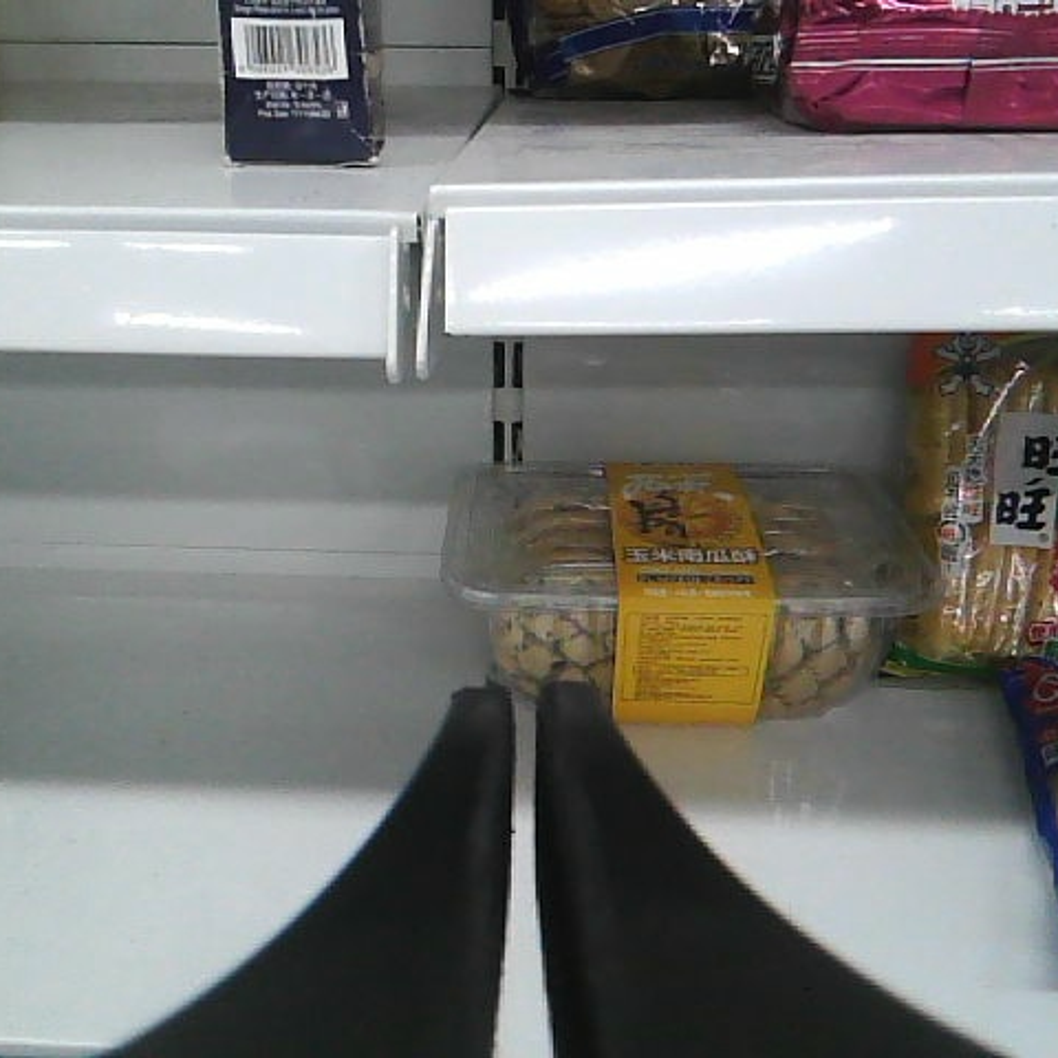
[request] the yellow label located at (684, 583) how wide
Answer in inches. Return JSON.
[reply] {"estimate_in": 2.9}
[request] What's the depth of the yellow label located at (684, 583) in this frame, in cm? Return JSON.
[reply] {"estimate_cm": 52.6}
